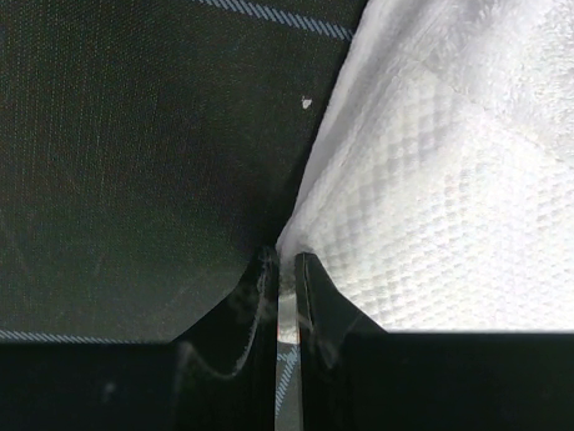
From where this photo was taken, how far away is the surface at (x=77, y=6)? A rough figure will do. Around 12 centimetres
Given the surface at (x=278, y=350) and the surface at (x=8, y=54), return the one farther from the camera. The surface at (x=278, y=350)
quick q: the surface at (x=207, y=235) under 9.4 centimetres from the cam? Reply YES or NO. NO
